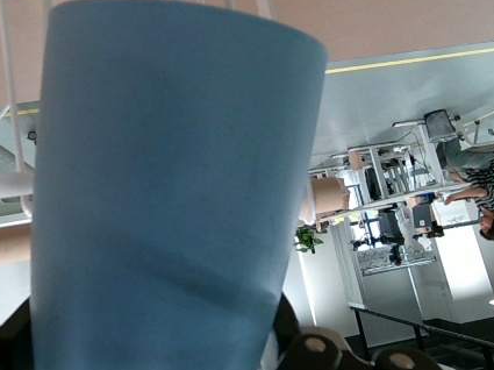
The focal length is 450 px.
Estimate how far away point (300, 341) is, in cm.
11.3
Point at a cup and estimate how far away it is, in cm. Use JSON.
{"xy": [167, 199], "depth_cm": 8.9}
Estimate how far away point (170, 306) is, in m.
0.092
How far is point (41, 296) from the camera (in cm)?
10.3
